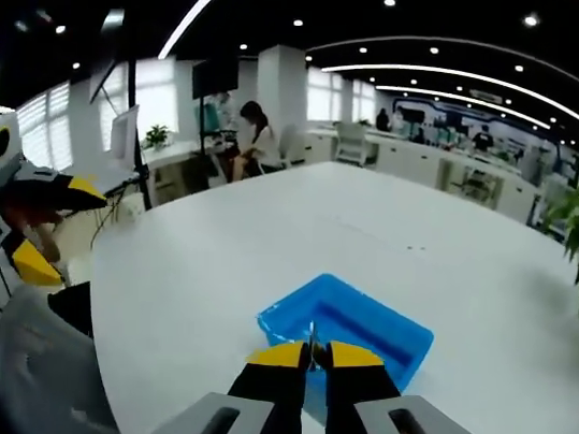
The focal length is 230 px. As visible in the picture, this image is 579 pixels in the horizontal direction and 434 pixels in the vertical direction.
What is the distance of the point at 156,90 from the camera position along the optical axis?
3200 mm

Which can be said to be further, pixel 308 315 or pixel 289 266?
pixel 289 266

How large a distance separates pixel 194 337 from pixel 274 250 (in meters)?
0.232

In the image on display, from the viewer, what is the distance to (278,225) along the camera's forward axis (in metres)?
0.541

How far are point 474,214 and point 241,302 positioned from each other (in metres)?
0.780

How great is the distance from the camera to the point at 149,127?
3.398 meters

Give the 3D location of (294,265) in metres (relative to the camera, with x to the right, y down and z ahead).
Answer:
(0.009, 0.087, 0.397)

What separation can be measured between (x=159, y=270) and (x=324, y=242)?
13.52 inches

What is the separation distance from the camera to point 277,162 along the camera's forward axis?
7.684ft

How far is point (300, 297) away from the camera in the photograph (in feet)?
0.896

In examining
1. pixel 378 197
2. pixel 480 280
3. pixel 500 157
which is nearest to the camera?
pixel 480 280

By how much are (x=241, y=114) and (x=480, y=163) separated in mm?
2806

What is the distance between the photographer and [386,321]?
232mm

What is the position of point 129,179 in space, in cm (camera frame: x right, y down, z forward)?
(-53.5, -13.1, 61.3)

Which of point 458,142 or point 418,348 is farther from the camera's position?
point 458,142

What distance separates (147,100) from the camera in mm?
3160

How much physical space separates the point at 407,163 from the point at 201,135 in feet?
7.152

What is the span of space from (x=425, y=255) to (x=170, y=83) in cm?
469.7

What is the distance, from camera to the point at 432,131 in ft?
13.713

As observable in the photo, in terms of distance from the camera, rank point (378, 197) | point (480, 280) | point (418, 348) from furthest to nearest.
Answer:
point (378, 197) → point (480, 280) → point (418, 348)

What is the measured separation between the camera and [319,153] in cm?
339.1

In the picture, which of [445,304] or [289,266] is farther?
[289,266]

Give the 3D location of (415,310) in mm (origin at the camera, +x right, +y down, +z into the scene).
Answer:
(186, 140, 282)
